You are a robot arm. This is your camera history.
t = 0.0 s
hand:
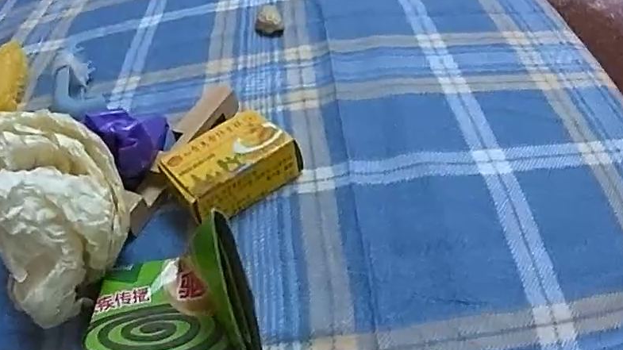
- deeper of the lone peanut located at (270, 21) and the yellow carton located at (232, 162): The lone peanut.
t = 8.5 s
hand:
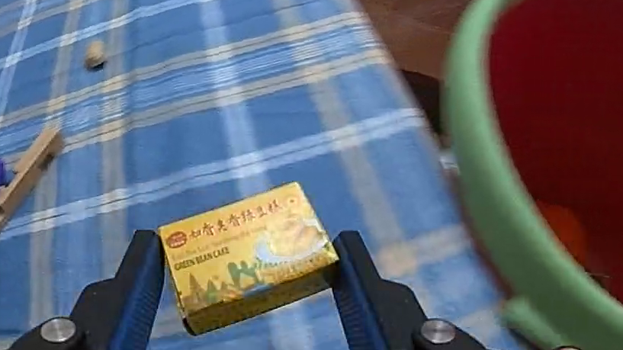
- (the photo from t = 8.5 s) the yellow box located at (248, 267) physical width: 1.6 inches.
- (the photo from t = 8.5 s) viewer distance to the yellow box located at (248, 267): 4.3 inches.
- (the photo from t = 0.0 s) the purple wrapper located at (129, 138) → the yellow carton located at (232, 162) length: 1.5 inches.
